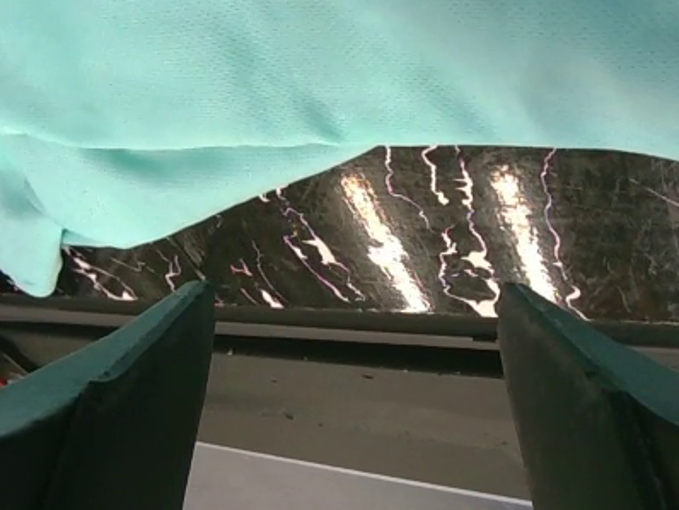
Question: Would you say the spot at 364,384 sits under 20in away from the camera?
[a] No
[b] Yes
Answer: [b]

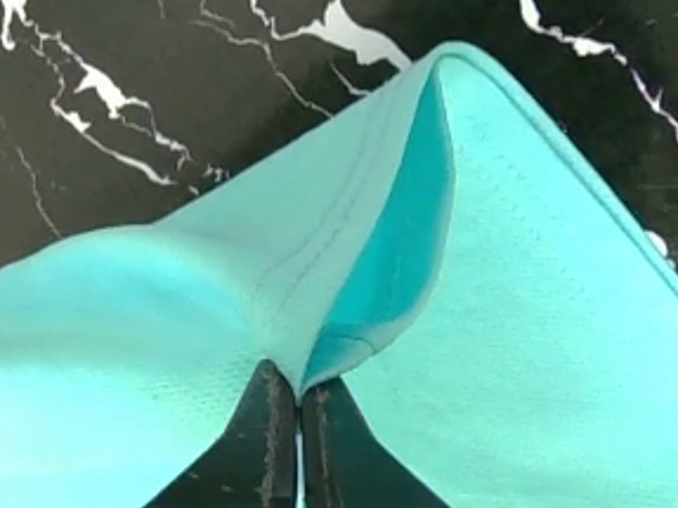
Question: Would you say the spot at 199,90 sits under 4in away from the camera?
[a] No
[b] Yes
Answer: [a]

